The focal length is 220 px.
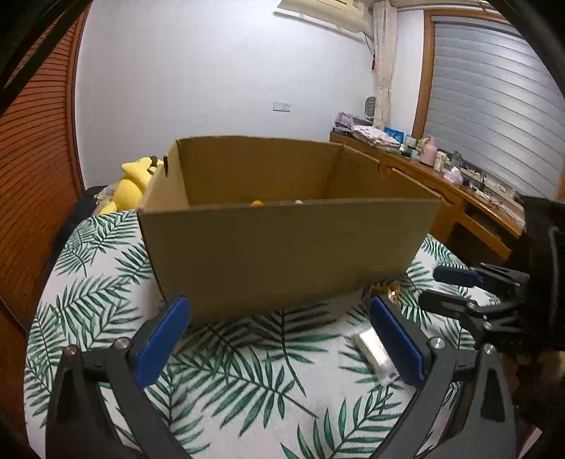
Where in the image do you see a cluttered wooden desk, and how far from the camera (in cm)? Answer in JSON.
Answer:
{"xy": [441, 169], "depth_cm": 127.7}

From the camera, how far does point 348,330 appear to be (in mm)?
196

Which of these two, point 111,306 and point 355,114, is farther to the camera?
point 355,114

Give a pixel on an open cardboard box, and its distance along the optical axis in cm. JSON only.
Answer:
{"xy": [282, 240], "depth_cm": 14.8}

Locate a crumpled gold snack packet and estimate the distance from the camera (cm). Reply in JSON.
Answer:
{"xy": [382, 289], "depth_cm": 23.9}

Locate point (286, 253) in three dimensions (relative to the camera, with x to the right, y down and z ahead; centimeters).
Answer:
(0.4, 1.4, 15.7)

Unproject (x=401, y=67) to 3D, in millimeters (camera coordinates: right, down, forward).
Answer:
(1187, -1635, 1404)

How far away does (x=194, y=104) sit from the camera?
1504 mm

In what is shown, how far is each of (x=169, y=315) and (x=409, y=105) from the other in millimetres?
2275

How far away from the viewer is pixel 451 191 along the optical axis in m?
1.030

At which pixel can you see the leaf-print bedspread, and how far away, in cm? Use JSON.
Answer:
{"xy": [219, 381], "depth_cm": 13.9}

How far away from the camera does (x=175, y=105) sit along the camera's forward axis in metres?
1.440

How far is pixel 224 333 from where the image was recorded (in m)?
0.178

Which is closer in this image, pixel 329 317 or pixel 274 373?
pixel 274 373

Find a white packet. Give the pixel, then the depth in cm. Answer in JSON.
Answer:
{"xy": [372, 349], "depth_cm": 16.3}

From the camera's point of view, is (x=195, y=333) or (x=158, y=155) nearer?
(x=195, y=333)

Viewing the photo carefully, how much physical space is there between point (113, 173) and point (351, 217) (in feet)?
7.127

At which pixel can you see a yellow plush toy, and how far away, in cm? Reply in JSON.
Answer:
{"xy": [132, 184], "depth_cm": 66.9}

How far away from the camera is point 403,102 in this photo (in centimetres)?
155.7

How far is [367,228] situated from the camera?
0.175m

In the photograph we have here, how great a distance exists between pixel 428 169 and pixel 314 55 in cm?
150.3

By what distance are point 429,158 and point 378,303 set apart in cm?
178.2

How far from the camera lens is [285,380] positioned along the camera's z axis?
0.148 m
